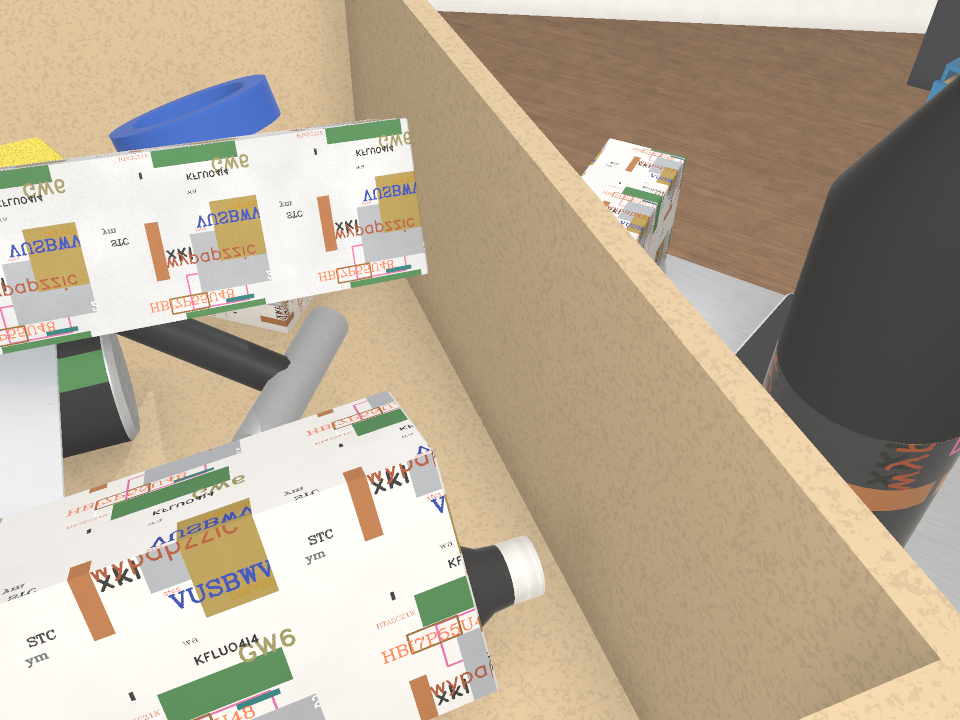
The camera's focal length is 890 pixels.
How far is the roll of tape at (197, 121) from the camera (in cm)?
53.1
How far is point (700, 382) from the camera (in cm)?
29.4
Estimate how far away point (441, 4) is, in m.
3.292
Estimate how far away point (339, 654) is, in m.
0.286
